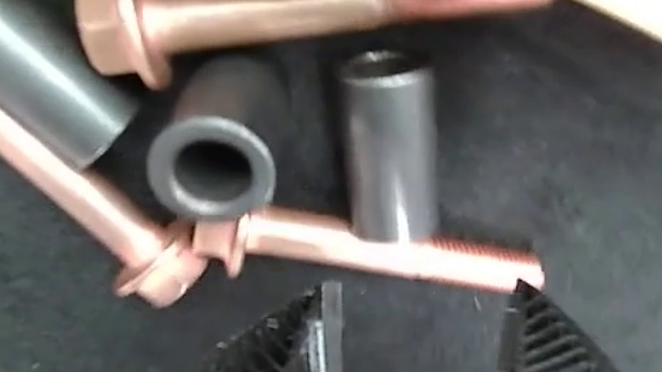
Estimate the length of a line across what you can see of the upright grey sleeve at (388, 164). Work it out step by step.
True span ≈ 4.2 cm
Edge pixels: (385, 50), (391, 240)
Span in the image = √((391 − 385)² + (240 − 50)²) = 190 px
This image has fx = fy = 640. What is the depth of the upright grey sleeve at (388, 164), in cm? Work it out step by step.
Distance from the camera = focal length × true span / span in the image = 640 × 4.2 / 190 = 14.1 cm
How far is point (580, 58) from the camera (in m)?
0.132
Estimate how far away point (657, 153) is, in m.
0.138
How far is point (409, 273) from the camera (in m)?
0.152
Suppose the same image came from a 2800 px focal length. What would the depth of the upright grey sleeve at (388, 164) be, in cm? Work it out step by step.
Distance from the camera = focal length × true span / span in the image = 2800 × 4.2 / 190 = 61.9 cm
